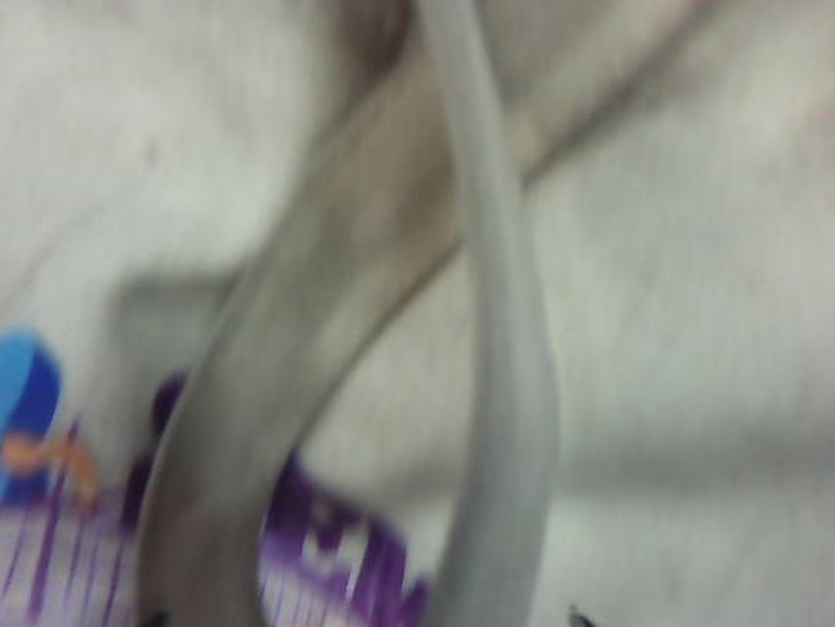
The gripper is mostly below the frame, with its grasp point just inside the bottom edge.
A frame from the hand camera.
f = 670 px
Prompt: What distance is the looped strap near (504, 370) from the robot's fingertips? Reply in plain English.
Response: 6.1 cm.

